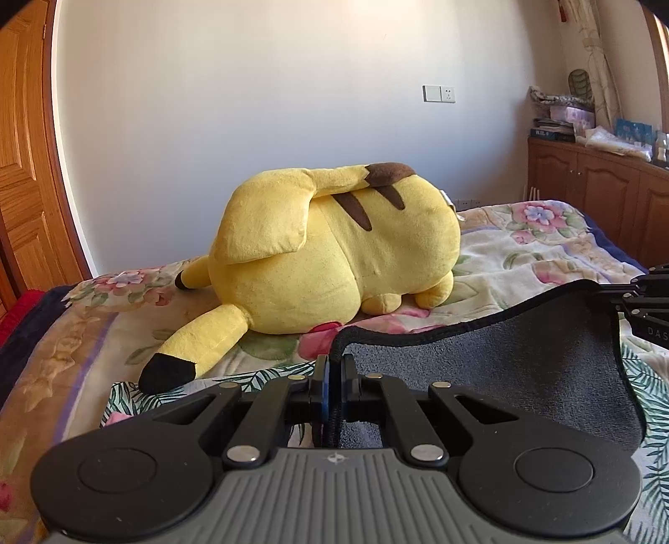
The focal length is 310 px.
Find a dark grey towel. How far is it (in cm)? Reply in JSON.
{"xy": [523, 373], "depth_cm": 19.5}
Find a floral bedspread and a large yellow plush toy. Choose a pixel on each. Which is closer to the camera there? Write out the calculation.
Floral bedspread: pixel (523, 251), depth ≈ 60.4 cm
Large yellow plush toy: pixel (335, 260), depth ≈ 41.5 cm
Depths: 41.5 < 60.4
Closer: large yellow plush toy
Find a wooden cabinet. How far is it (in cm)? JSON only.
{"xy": [598, 197], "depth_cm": 100.7}
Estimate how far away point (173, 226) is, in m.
1.349
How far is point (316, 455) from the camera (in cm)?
6.0
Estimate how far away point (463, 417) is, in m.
0.072
